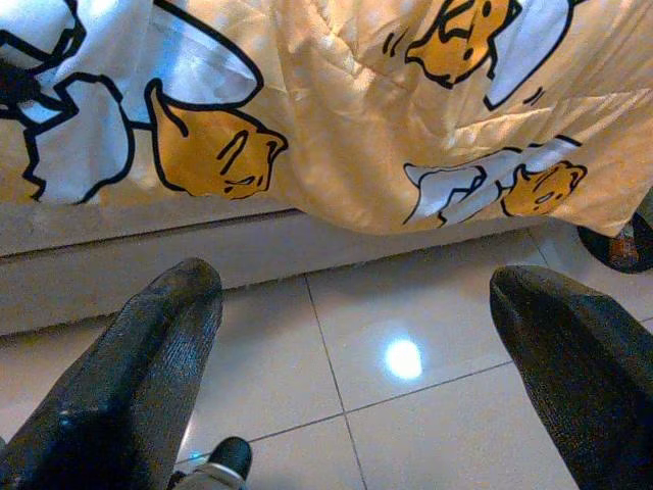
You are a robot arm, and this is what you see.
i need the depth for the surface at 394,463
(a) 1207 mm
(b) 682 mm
b
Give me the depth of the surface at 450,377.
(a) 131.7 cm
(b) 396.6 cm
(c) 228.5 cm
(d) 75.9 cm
d
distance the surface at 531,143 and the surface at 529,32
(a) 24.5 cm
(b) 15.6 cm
b
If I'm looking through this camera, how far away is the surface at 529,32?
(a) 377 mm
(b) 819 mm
a
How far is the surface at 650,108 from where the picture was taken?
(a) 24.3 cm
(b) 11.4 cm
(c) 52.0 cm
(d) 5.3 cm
c
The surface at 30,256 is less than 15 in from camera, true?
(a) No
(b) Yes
a
